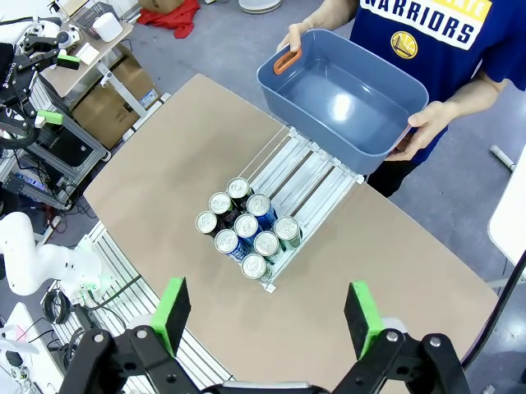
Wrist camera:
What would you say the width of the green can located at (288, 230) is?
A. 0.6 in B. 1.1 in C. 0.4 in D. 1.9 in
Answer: D
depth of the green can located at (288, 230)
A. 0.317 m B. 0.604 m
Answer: B
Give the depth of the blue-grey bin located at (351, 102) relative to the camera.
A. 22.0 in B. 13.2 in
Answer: A
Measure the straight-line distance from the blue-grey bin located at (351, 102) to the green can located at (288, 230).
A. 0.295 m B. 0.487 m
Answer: A
